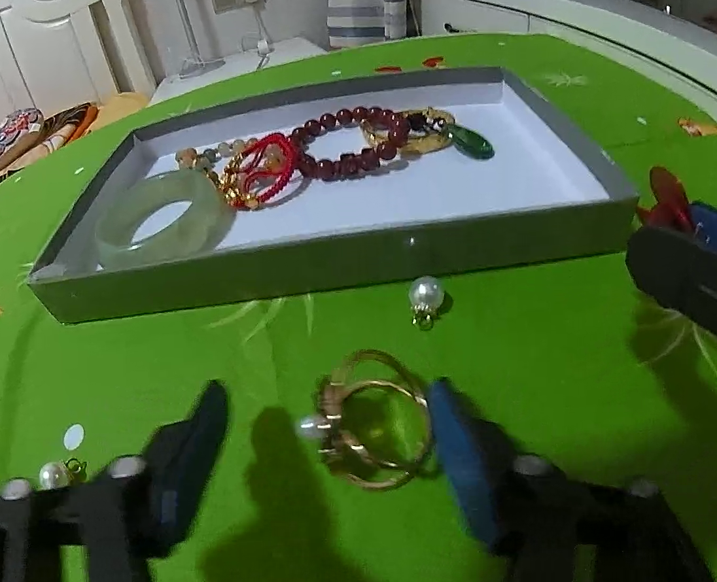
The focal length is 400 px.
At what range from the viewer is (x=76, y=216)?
0.645 ft

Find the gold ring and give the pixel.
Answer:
(375, 422)

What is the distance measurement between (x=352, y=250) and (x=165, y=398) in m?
0.094

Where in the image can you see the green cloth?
[201,381]

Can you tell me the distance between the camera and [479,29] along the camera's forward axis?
2.051 ft

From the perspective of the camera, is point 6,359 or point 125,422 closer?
point 125,422

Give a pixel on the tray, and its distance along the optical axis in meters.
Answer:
(332,270), 0.160 meters

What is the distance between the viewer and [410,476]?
0.117 m

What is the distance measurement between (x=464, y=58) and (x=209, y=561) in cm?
45.7

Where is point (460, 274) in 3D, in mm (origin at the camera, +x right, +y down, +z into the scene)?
(44, -7, 170)

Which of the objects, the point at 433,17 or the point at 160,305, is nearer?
the point at 160,305

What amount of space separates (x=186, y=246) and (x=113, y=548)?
0.158 metres

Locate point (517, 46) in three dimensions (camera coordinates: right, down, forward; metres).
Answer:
(0.201, -0.297, 0.403)

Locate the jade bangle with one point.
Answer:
(161, 221)

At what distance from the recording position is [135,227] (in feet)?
0.713

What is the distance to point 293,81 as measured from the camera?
0.367 meters

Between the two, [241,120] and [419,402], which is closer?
[419,402]

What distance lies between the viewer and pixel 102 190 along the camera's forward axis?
0.223m

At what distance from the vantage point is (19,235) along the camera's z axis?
25.1cm

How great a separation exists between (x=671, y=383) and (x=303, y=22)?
1454 mm

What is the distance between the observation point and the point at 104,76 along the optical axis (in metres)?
1.013
